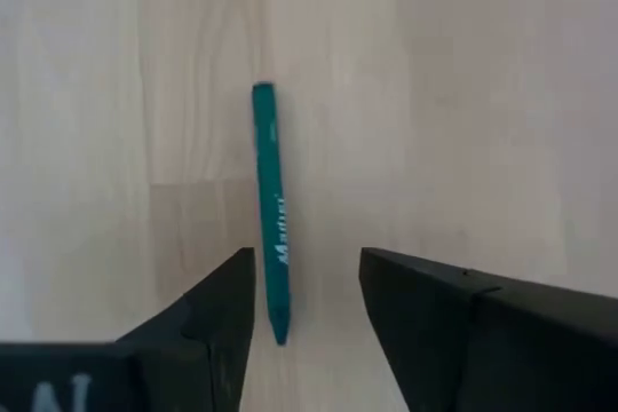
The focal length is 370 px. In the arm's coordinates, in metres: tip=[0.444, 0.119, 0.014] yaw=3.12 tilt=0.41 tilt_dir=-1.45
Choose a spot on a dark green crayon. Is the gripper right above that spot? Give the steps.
Dark green crayon: at (272, 212)
Where the gripper would land: (301, 261)
Offset right in the picture ≈ -0.010 m
Offset up in the picture ≈ 0.018 m
Picture right, in the arm's axes = (cos(yaw), sin(yaw)) = (cos(3.12), sin(3.12)) = (-1.000, 0.022)
Picture up, in the arm's axes = (-sin(yaw), cos(yaw)) = (-0.022, -1.000)
Move = offset right × picture right + offset up × picture up = -0.010 × (-1.000, 0.022) + 0.018 × (-0.022, -1.000) = (0.010, -0.018) m
Goal = tip + move = (0.444, 0.119) + (0.010, -0.018) = (0.454, 0.101) m
Distance to move = √(0.010² + (-0.018)²) = 0.021 m
Lined up (within 0.02 m)? 0.021 ≥ 0.02, so no
